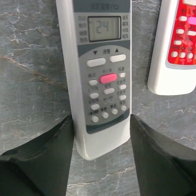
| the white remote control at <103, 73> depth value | 12.6 centimeters. |
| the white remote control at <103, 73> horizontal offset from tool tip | 0.1 centimeters right. |
